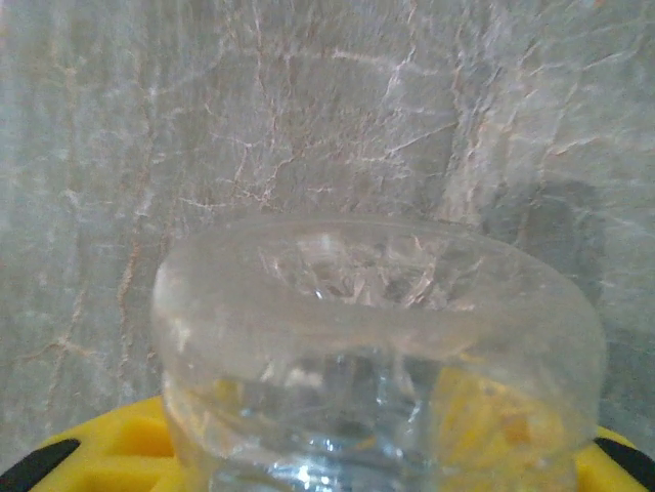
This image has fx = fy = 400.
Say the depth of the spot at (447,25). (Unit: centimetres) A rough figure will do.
The camera is 11 centimetres from the spot at (447,25).
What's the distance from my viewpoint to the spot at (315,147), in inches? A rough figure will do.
Roughly 5 inches.
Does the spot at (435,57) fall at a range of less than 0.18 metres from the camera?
Yes
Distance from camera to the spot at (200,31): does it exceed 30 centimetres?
No
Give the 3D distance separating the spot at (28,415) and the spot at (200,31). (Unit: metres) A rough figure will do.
Straight line: 0.20 metres.
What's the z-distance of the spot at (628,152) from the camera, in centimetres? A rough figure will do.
Its depth is about 9 centimetres.
